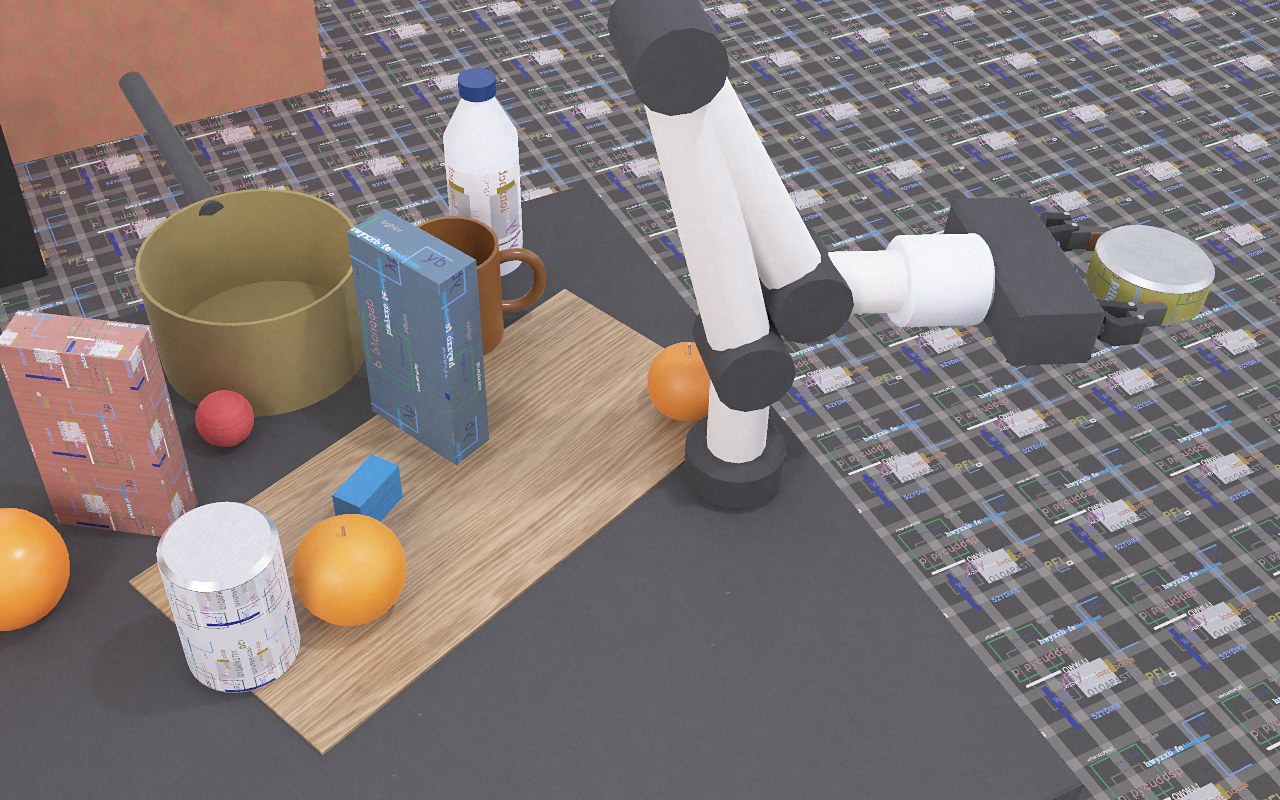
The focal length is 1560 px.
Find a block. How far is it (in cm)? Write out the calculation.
Pixel: (370, 489)
Edge pixels: (351, 476), (389, 511)
Size in the image = √((389 - 351)² + (511 - 476)²) = 52 px
True size ≈ 3.8 cm
Depth = focal length × true size / size in the image = 1560 × 3.8 / 52 = 114.0 cm
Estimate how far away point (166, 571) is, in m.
0.951
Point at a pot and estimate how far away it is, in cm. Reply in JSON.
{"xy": [246, 281], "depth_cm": 131.7}
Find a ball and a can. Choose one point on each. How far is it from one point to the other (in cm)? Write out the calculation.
Ball: at (224, 418), depth ≈ 115.5 cm
Can: at (230, 596), depth ≈ 94.9 cm
Offset across the image ≈ 12.1 cm
Depth offset = 115.5 - 94.9 = 20.6 cm
Straight-line distance = √(offset across the image² + depth offset²) = √(12.1² + 20.6²) = 23.9 cm
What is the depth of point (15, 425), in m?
1.198
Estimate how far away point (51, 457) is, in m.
1.076
